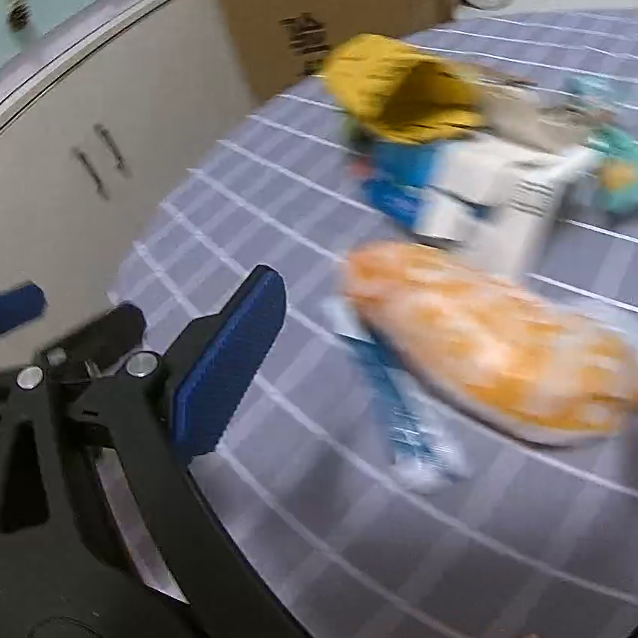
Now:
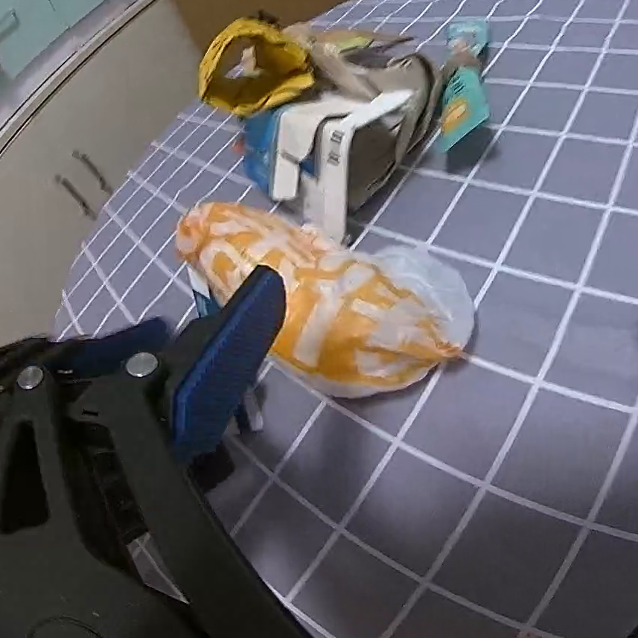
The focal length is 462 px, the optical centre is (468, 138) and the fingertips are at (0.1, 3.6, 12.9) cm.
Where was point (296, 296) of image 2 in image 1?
[525, 348]
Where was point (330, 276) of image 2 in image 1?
[561, 332]
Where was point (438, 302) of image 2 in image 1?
out of view
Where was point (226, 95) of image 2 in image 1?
[374, 117]
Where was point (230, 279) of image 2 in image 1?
[438, 328]
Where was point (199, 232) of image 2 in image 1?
[392, 276]
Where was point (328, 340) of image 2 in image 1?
[566, 392]
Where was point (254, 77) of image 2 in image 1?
[402, 103]
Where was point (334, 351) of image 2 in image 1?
[570, 404]
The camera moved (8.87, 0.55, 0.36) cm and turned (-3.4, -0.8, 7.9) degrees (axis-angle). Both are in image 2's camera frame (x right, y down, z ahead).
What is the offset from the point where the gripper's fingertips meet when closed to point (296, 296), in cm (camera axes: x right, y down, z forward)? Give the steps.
In image 1: (525, 348)
Lens distortion: too large to triangulate
Depth ≈ 14.2 cm
Right of the camera ≈ -5.8 cm
Down from the camera ≈ 5.3 cm
Offset = (right, down, depth) - fingertips = (-5.8, 5.3, 14.2) - (0.1, 3.6, 12.9) = (-5.9, 1.7, 1.3) cm
Between the fingers? no
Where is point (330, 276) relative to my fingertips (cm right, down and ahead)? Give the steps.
In image 1: (561, 332)
Lens distortion: too large to triangulate
Depth ≈ 14.7 cm
Right of the camera ≈ -4.7 cm
Down from the camera ≈ 4.7 cm
Offset = (right, down, depth) - fingertips = (-4.7, 4.7, 14.7) - (0.1, 3.6, 12.9) = (-4.8, 1.1, 1.8) cm
Between the fingers? maybe
